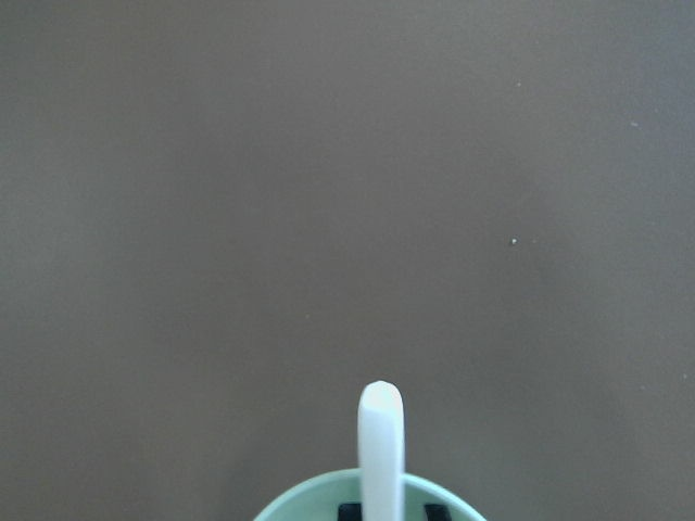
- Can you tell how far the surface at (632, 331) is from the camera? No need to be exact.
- It's roughly 23 cm from the lens.
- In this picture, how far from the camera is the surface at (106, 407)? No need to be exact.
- That's 30 cm.
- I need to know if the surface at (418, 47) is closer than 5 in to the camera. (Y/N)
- N
